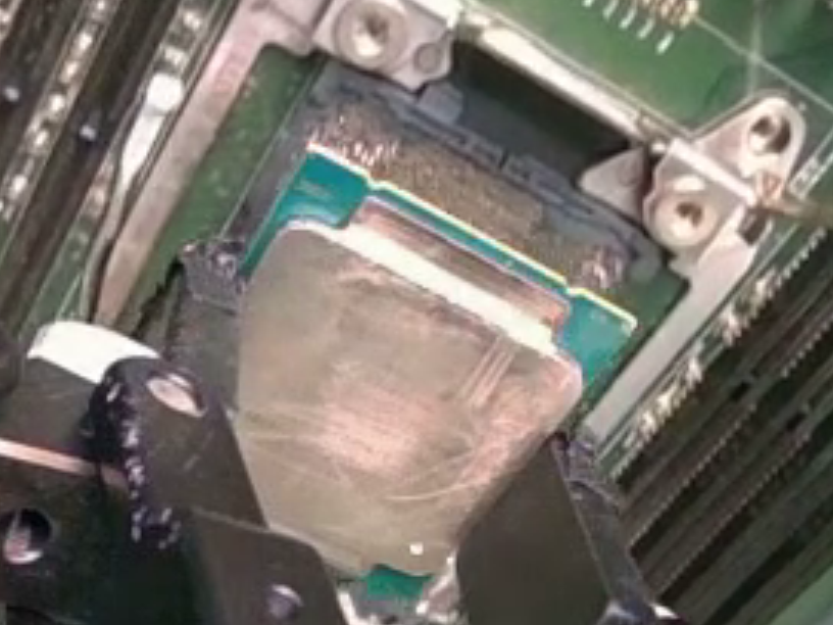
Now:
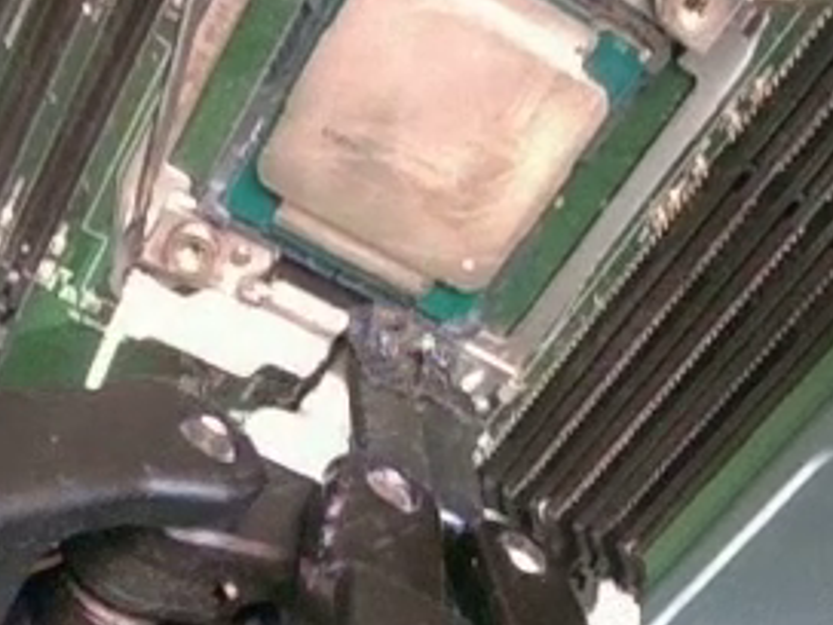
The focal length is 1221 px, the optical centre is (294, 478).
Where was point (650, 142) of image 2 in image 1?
[639, 347]
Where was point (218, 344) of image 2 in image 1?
hidden
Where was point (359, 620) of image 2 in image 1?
on the gripper
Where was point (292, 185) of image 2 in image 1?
hidden
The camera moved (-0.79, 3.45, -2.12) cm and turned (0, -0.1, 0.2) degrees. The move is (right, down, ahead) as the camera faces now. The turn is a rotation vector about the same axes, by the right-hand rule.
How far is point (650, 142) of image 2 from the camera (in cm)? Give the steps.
Match in image 1: (639, 347)
Lens distortion: small
Corrected for the turn = (639, 347) rotated by (0, 0.1, -0.2) degrees = (641, 346)
Disparity in y = 346 - 142 = 204 px
Pixels from centre = 346 - 478 = -132 px
Depth = (focal length * move down - pixels from centre * move ahead) / disparity = (1221 * 3.45 - (-132) * (-2.12)) / 204 = (4212.45 - 279.84) / 204 = 3932.61 / 204 = 19.3 cm
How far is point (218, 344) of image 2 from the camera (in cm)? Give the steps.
Match in image 1: hidden, so can't triangulate
Depth by eye ~ 20.0 cm
